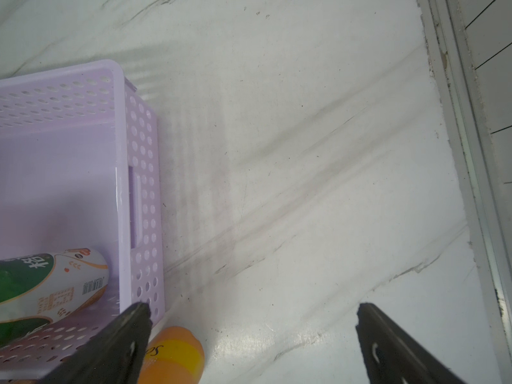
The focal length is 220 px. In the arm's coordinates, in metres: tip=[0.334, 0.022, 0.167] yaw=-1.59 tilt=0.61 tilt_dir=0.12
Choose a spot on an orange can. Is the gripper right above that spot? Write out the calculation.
Orange can: pixel (173, 363)
Where the gripper would land: (268, 259)
Gap right in the picture ≈ -0.084 m
Gap up in the picture ≈ -0.080 m
Picture right, in the arm's axes = (cos(yaw), sin(yaw)) = (cos(-1.59), sin(-1.59)) = (-0.019, -1.000)
Picture up, in the arm's axes = (-sin(yaw), cos(yaw)) = (1.000, -0.019)
Move = gap right × picture right + gap up × picture up = -0.084 × (-0.019, -1.000) + (-0.080) × (1.000, -0.019) = (-0.078, 0.086) m
Goal = tip + move = (0.334, 0.022) + (-0.078, 0.086) = (0.256, 0.108) m
Distance to move = √((-0.078)² + 0.086²) = 0.116 m
Lined up (within 0.02 m)? 0.116 ≥ 0.02, so no
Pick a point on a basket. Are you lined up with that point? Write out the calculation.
Basket: pixel (58, 165)
Where the gripper would land: (268, 259)
Gap right in the picture ≈ -0.277 m
Gap up in the picture ≈ 0.108 m
Picture right, in the arm's axes = (cos(yaw), sin(yaw)) = (cos(-1.59), sin(-1.59)) = (-0.019, -1.000)
Picture up, in the arm's axes = (-sin(yaw), cos(yaw)) = (1.000, -0.019)
Move = gap right × picture right + gap up × picture up = -0.277 × (-0.019, -1.000) + 0.108 × (1.000, -0.019) = (0.113, 0.275) m
Goal = tip + move = (0.334, 0.022) + (0.113, 0.275) = (0.447, 0.297) m
Distance to move = √(0.113² + 0.275²) = 0.297 m
Lined up (within 0.02 m)? 0.297 ≥ 0.02, so no
